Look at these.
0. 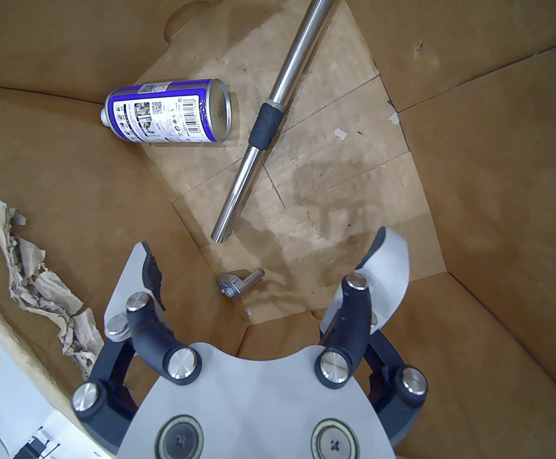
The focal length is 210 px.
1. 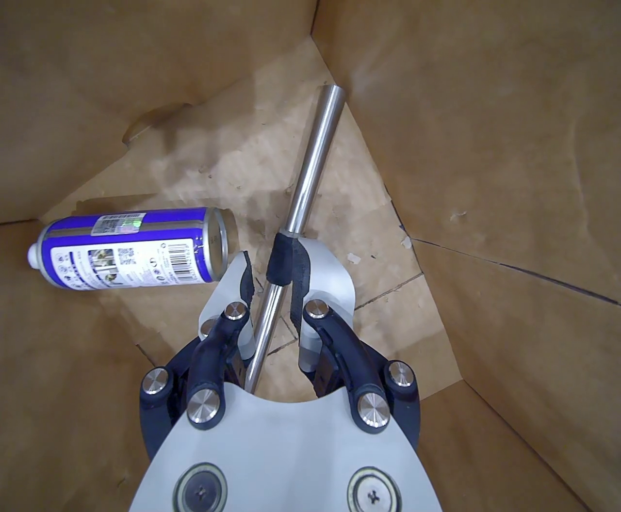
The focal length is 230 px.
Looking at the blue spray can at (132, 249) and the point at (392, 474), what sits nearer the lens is the point at (392, 474).
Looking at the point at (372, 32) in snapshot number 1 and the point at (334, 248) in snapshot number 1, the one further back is the point at (334, 248) in snapshot number 1.
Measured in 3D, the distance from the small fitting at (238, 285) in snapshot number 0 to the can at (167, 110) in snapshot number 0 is 174 millimeters.
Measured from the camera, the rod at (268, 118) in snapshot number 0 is 165 millimeters away.
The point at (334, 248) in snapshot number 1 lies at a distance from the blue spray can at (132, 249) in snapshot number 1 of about 122 millimeters.
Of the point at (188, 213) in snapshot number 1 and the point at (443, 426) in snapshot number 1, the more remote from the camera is the point at (443, 426) in snapshot number 1.
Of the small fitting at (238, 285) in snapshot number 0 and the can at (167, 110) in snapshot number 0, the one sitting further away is the small fitting.
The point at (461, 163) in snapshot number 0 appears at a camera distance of 105 millimeters.
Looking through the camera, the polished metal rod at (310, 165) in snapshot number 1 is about 144 millimeters away.
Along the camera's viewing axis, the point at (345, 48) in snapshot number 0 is 147 millimeters out.
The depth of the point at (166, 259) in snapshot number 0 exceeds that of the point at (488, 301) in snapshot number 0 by 69 millimeters.
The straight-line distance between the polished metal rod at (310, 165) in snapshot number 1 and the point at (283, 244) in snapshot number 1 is 53 millimeters.
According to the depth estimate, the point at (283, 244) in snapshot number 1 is 148 millimeters from the camera.
